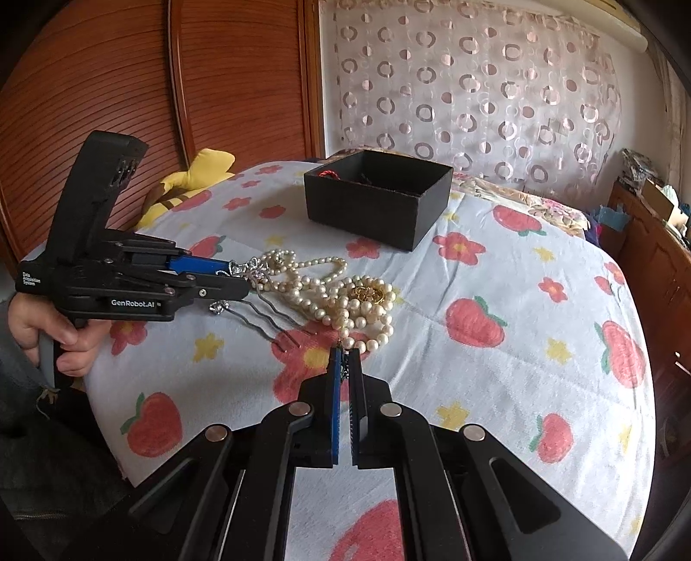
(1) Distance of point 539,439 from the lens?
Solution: 10.9cm
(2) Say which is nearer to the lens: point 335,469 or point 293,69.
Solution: point 335,469
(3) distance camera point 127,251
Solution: 15.4cm
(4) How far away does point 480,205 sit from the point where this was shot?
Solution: 32.5cm
